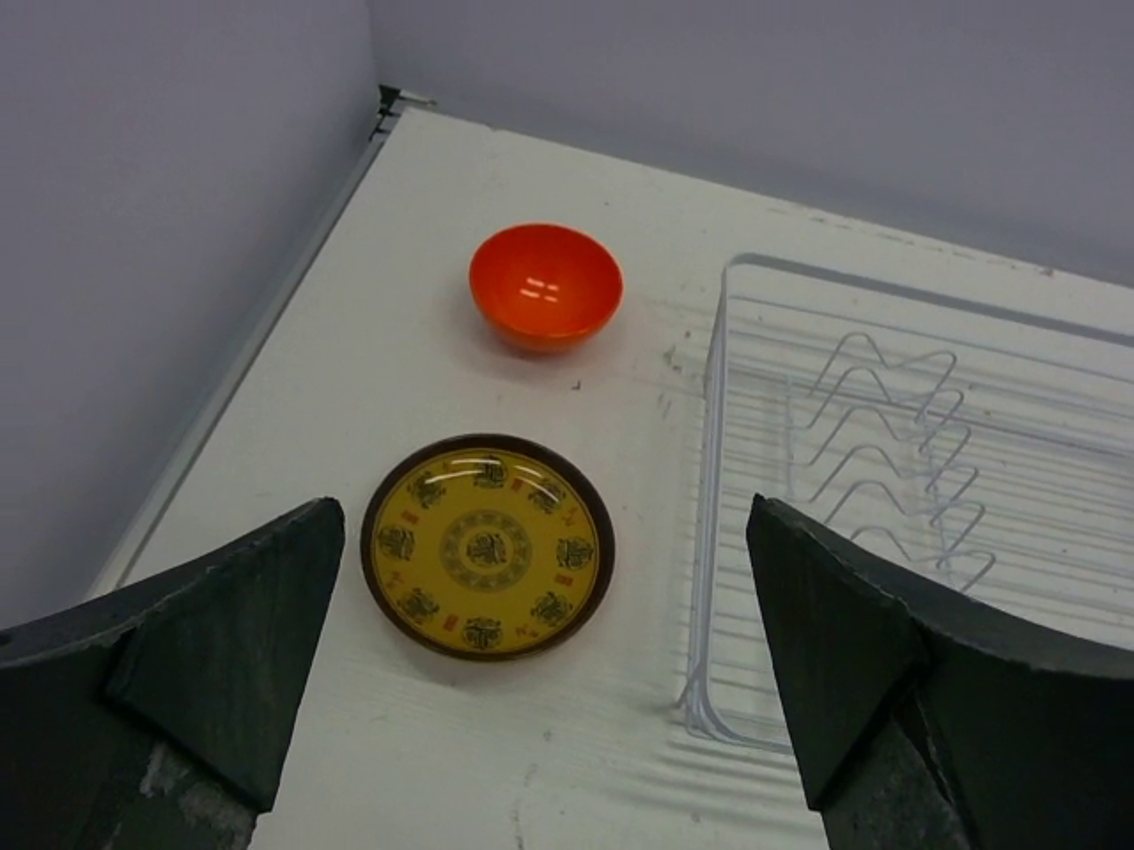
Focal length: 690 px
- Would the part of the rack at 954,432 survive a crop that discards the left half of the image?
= yes
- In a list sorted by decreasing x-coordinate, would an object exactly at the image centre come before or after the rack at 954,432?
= after
